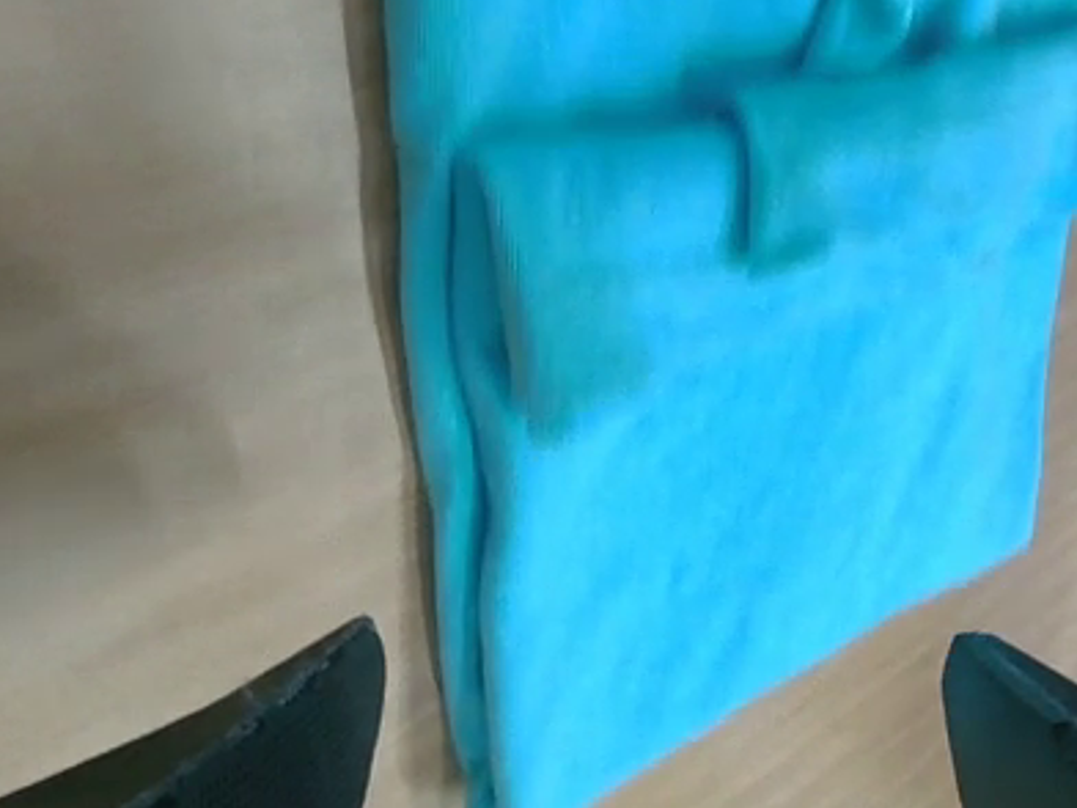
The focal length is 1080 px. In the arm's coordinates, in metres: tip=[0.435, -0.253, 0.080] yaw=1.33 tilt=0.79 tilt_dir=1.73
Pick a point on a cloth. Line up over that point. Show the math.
Cloth: pixel (762, 116)
Spot straight below the gripper: (446, 478)
Offset right in the picture ≈ 0.056 m
Offset up in the picture ≈ 0.053 m
Picture right, in the arm's axes = (cos(yaw), sin(yaw)) = (cos(1.33), sin(1.33)) = (0.238, 0.971)
Picture up, in the arm's axes = (-sin(yaw), cos(yaw)) = (-0.971, 0.238)
Move = offset right × picture right + offset up × picture up = 0.056 × (0.238, 0.971) + 0.053 × (-0.971, 0.238) = (-0.038, 0.067) m
Target = tip + move = (0.435, -0.253) + (-0.038, 0.067) = (0.397, -0.186) m
Length of the move = √((-0.038)² + 0.067²) = 0.077 m
Lined up to begin with (within 0.02 m)? 0.077 ≥ 0.02, so no
